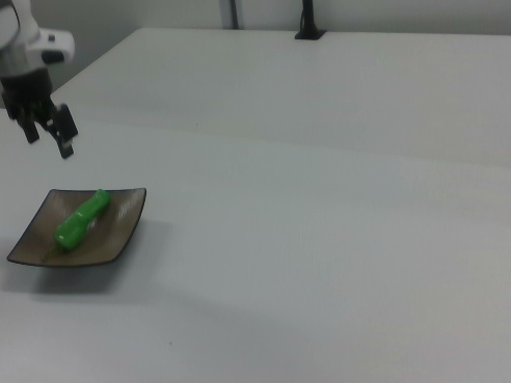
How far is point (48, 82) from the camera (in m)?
0.991
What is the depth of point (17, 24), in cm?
87.3
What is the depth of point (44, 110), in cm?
99.5
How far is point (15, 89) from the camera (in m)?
0.967
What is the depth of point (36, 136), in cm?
110.7
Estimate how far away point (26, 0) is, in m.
0.910
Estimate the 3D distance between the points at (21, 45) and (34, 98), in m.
0.093
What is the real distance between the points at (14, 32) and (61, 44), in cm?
9.2
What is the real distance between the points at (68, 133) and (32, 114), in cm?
6.4
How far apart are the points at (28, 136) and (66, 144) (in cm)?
9.9
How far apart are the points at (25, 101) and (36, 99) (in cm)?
1.8
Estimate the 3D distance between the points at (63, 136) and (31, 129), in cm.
12.2
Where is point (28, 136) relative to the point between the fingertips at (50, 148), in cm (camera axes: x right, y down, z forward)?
-4.0, -2.2, 1.1
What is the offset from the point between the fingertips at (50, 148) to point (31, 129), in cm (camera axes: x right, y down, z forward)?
-3.5, -3.4, 1.1
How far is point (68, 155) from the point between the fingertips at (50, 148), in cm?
5.8
